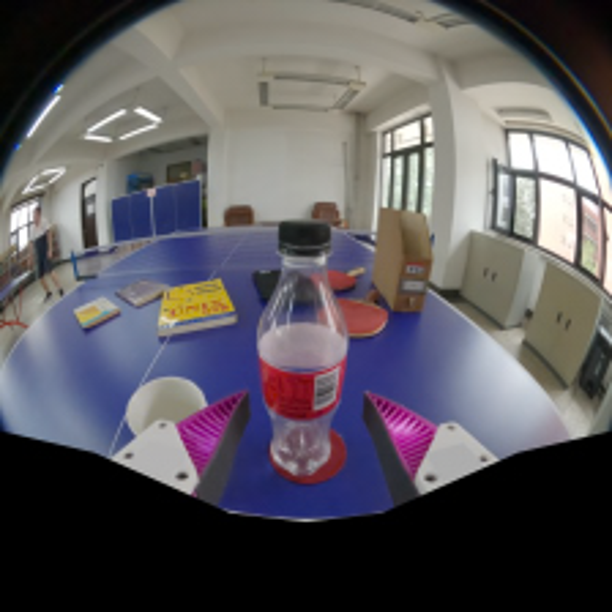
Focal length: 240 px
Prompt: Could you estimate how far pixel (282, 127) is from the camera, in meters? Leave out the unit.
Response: 4.840

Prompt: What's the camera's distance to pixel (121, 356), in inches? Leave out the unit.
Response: 14.4

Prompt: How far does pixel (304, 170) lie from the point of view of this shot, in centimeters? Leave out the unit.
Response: 548.8

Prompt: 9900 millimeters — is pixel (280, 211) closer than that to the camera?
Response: yes

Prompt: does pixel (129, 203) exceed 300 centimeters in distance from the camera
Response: yes

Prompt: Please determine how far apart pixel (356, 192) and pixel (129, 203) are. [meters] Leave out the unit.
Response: 6.393

